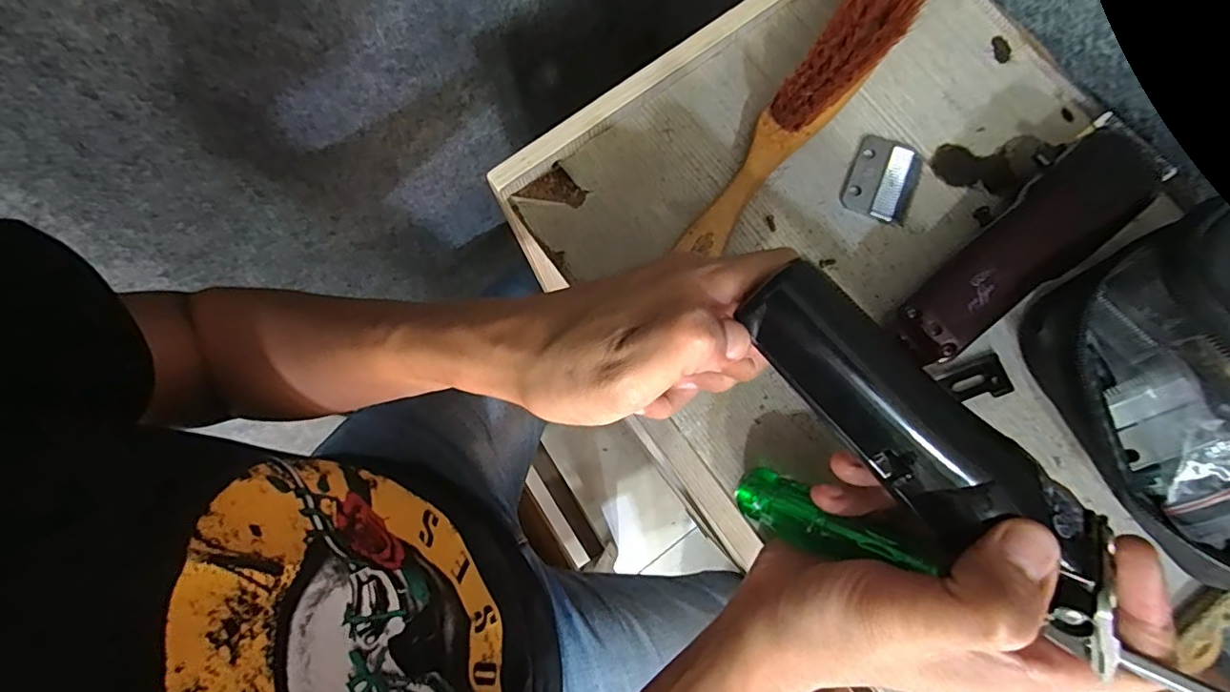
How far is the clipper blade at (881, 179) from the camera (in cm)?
31.0
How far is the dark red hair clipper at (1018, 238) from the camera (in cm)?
28.2
